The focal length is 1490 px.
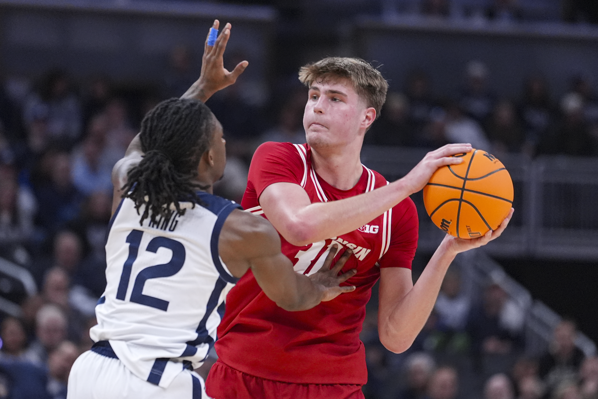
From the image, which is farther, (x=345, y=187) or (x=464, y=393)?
(x=464, y=393)

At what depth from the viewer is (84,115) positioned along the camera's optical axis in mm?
22406

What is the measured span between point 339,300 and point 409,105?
18.3m

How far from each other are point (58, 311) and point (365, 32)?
43.0 ft

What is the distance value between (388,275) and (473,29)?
813 inches

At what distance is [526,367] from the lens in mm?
19453

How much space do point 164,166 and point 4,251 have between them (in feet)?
37.9

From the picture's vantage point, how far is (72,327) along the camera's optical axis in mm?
16625

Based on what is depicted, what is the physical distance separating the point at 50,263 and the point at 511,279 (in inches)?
392

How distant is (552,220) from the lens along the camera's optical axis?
23750mm

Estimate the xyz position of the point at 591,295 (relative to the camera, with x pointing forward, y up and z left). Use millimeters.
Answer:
(25234, -1620, -4957)

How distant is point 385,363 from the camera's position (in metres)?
19.1

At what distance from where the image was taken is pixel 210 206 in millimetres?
6605

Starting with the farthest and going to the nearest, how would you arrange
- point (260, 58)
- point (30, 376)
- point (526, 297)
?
point (260, 58) → point (526, 297) → point (30, 376)

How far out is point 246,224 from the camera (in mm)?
6535

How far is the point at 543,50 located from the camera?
29031mm

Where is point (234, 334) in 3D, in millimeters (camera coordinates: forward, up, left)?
(7996, -726, 347)

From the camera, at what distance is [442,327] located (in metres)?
20.5

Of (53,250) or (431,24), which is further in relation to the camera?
(431,24)

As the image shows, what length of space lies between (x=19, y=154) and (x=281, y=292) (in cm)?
1428

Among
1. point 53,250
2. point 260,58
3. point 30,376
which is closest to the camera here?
point 30,376

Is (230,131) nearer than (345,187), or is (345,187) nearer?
(345,187)

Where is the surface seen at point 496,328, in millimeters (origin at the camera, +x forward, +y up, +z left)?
(20844, -1805, -2772)
